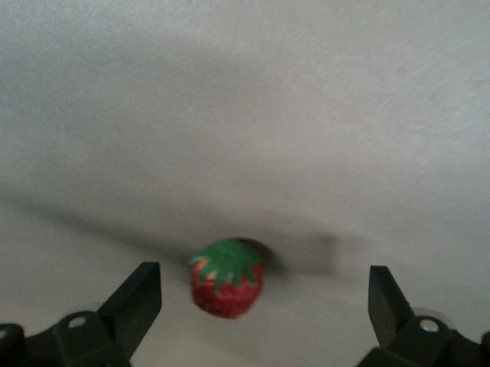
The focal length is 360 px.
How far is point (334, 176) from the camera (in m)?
0.158
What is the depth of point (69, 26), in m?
0.145
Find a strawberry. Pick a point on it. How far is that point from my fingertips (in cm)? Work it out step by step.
Where the fingertips would meet: pixel (265, 285), depth ~ 16.4 cm
Strawberry: pixel (226, 268), depth ~ 14.4 cm
Ahead = object depth - fingertip depth = 14.4 - 16.4 = -2.0 cm
Right of the fingertips ~ -1.5 cm
Down from the fingertips ~ -1.4 cm
Straight-line distance = sqrt(ahead**2 + right**2 + down**2) = sqrt((-2.0)**2 + (-1.5)**2 + (-1.4)**2) = 2.9 cm
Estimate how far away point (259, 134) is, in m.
0.154
